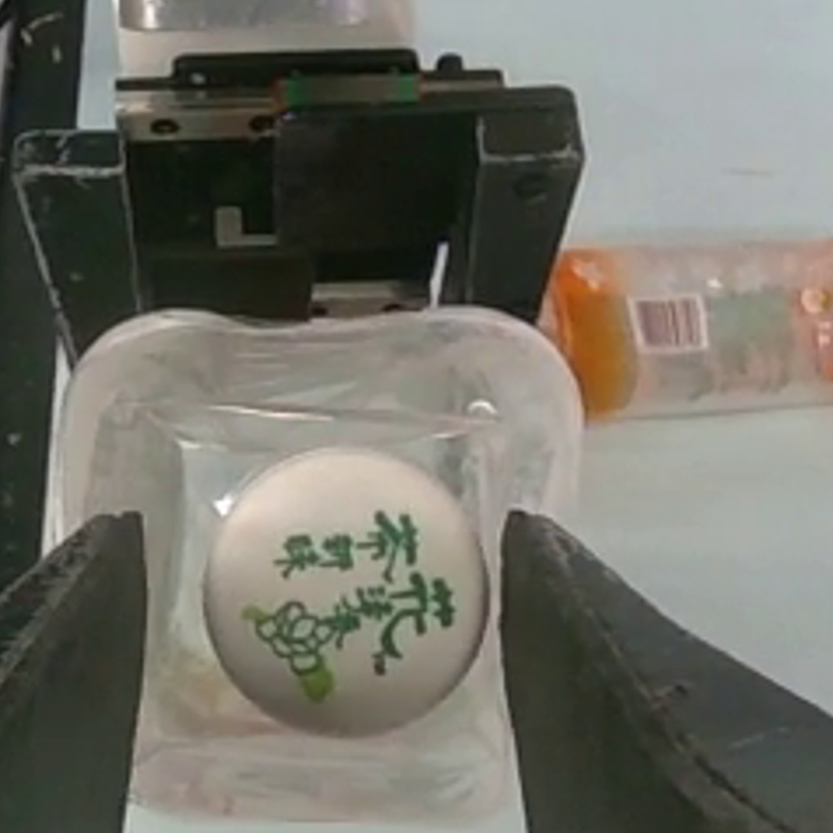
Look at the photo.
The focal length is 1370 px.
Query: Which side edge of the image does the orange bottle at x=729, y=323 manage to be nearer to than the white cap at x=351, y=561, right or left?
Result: right
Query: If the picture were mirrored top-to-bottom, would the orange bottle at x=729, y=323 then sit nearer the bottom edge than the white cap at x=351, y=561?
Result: yes
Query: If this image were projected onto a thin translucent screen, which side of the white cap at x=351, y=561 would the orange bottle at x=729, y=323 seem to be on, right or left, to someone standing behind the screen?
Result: left
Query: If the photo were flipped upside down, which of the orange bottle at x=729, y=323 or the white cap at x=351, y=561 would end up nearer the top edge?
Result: the white cap
